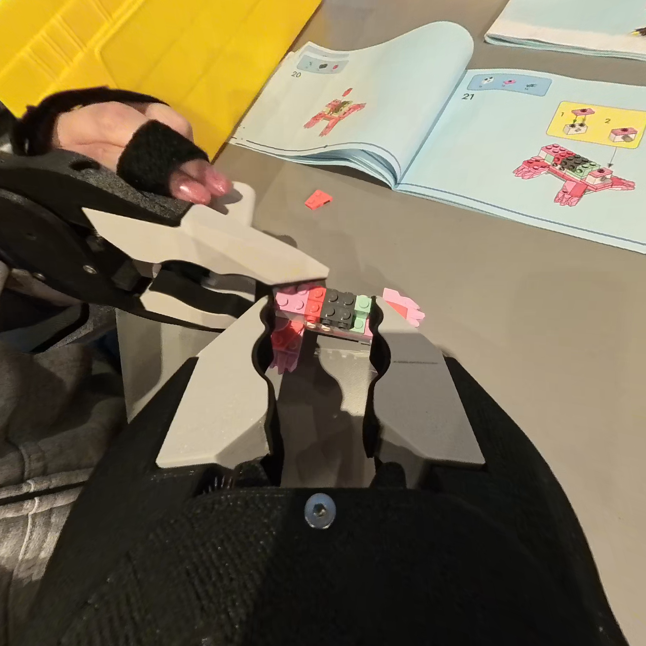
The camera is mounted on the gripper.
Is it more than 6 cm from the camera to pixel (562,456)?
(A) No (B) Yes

B

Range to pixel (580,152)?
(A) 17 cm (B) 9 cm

A

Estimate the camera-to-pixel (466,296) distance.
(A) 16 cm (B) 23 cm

A

